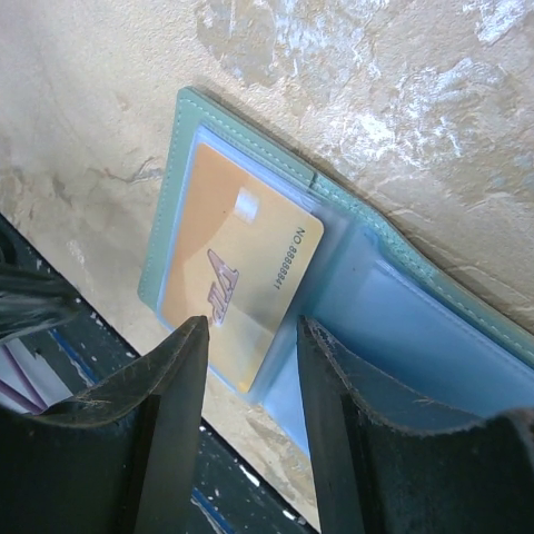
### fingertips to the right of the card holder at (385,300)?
nope

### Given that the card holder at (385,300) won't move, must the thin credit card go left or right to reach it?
right

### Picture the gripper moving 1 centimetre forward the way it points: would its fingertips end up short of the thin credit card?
yep

